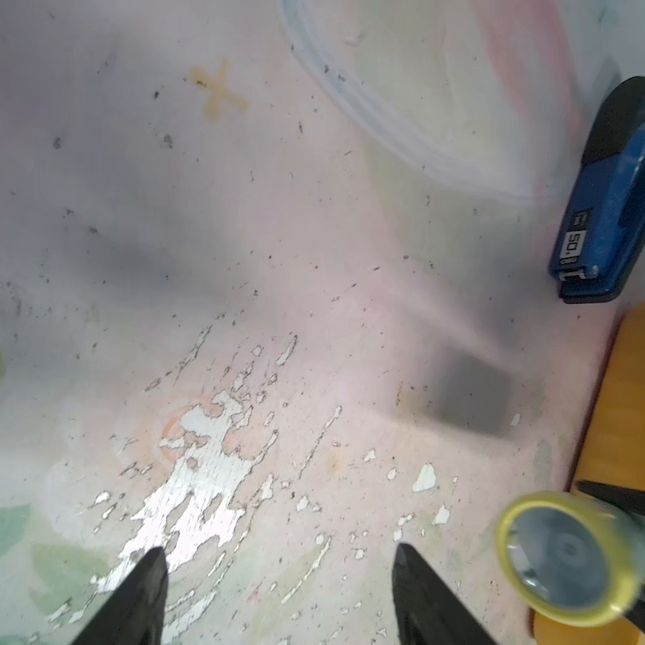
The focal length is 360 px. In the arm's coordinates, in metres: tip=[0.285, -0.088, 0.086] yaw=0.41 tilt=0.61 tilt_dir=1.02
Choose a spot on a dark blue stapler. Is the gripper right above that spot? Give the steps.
Dark blue stapler: at (618, 206)
Spot straight below the gripper: (196, 447)
Gap right in the picture ~ 0.291 m
Gap up in the picture ~ 0.118 m
Picture right, in the arm's axes = (cos(yaw), sin(yaw)) = (cos(0.41), sin(0.41)) = (0.917, 0.399)
Picture up, in the arm's axes = (-sin(yaw), cos(yaw)) = (-0.399, 0.917)
Move = gap right * picture right + gap up * picture up = 0.291 * (0.917, 0.399) + 0.118 * (-0.399, 0.917) = (0.220, 0.224) m
Goal = tip + move = (0.285, -0.088) + (0.220, 0.224) = (0.505, 0.136) m
Distance to move = sqrt(0.220**2 + 0.224**2) = 0.314 m
Lined up (within 0.02 m)? 0.314 >= 0.02, so no
